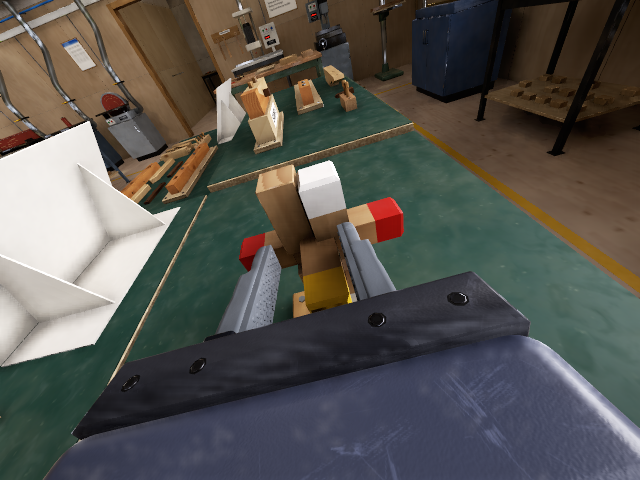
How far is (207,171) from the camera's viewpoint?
112.3cm

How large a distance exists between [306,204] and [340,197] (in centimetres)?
2.2

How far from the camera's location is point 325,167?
14.5 centimetres

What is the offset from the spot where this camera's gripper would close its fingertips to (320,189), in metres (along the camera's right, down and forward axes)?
(0.009, -0.035, -0.018)

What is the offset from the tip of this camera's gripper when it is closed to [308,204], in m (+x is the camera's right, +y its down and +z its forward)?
(0.001, -0.027, -0.012)

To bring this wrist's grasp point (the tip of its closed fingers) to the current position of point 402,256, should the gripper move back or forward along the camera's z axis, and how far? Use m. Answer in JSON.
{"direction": "forward", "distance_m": 0.199}

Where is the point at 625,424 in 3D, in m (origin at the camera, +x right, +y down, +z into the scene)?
(0.042, 0.026, 0.032)

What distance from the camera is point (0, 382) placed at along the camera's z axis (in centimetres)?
38.6

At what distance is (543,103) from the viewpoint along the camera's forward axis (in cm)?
169.5

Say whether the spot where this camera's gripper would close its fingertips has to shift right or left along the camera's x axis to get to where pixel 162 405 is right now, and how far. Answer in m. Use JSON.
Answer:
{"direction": "left", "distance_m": 0.030}

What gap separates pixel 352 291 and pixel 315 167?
0.118 m

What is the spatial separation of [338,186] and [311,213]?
0.081 ft

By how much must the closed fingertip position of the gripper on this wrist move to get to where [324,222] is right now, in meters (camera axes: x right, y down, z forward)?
(0.011, -0.017, -0.001)

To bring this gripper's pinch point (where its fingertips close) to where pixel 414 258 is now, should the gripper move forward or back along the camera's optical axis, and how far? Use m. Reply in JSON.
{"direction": "forward", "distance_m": 0.190}

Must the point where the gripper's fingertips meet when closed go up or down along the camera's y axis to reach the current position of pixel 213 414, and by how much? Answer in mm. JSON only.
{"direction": "down", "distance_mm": 33}

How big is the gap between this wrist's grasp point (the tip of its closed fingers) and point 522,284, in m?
0.286

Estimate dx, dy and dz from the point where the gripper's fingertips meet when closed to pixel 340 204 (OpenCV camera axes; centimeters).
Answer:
(2.1, -2.8, -0.9)

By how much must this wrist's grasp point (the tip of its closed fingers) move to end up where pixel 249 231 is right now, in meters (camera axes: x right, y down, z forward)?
(-0.149, -0.024, 0.357)

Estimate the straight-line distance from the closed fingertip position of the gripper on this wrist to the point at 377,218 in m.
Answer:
0.067

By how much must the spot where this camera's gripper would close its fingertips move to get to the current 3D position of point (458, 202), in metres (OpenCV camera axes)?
(0.253, -0.071, 0.250)
